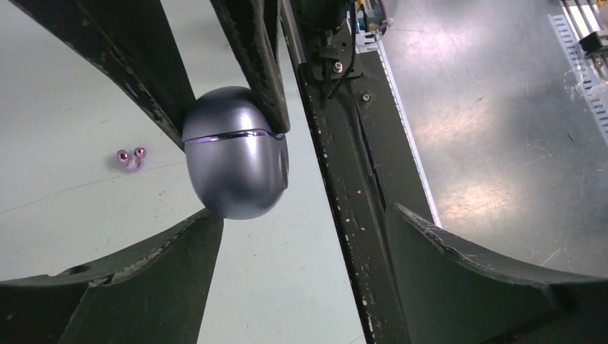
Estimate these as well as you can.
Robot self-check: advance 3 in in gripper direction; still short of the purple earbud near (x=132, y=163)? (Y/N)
Y
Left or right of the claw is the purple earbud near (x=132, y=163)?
Left, I think.
